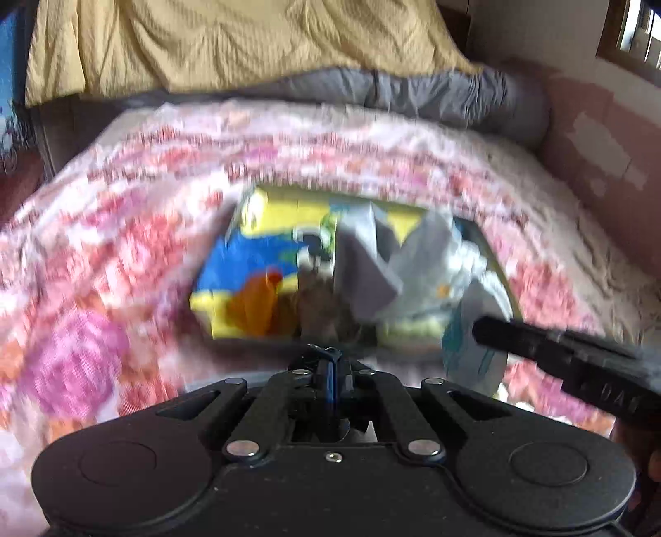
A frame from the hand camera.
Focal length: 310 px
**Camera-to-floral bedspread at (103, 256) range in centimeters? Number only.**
31.0

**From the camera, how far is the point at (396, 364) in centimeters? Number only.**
29.8

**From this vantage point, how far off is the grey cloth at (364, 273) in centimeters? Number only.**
24.7

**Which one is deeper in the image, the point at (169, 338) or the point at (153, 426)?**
point at (169, 338)

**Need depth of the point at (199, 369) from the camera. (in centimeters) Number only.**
26.2

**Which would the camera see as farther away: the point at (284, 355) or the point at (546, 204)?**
point at (546, 204)

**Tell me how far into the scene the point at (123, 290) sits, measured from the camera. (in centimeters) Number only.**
29.6

